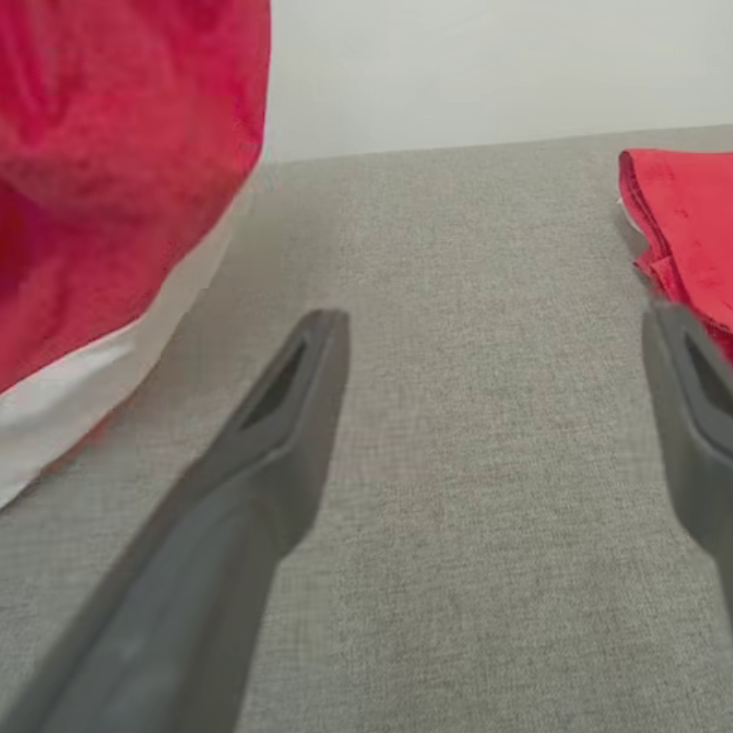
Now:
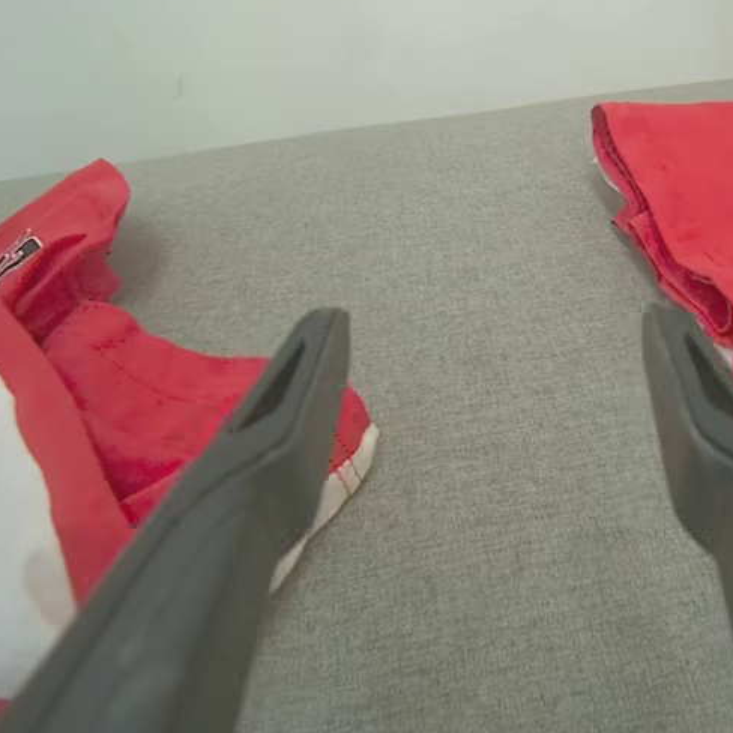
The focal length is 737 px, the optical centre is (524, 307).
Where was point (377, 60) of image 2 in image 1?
[410, 87]
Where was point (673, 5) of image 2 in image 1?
[699, 47]
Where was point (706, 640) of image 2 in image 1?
[711, 670]
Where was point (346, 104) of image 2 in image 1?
[377, 127]
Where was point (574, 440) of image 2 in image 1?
[593, 473]
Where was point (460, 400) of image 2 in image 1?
[486, 428]
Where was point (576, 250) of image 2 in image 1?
[599, 288]
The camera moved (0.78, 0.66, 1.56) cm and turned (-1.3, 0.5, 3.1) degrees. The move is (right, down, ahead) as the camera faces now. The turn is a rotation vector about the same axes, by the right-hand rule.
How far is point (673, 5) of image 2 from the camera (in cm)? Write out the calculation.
Match in image 1: (699, 47)
Lens distortion: small
With the camera's turn undone = (699, 47) rotated by (1.3, -0.5, -3.1) degrees = (679, 20)
Parallax in y = 20 - 5 = 15 px
Pixels from centre = 20 - 307 = -287 px
Depth = (focal length × move down - pixels from centre × move ahead) / parallax = (737 × 0.66 - (-287) × 1.56) / 15 = (486.42 - (-447.72)) / 15 = 934.14 / 15 = 62.3 cm
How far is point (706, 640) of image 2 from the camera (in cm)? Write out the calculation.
Match in image 1: (711, 670)
Lens distortion: small
With the camera's turn undone = (711, 670) rotated by (1.3, -0.5, -3.1) degrees = (721, 638)
Parallax in x = 721 - 706 = 15 px
Pixels from centre = 721 - 524 = 197 px
Depth = (focal length × move right - pixels from centre × move ahead) / parallax = (737 × 0.78 - 197 × 1.56) / 15 = (574.86 - 307.32) / 15 = 267.54 / 15 = 17.8 cm
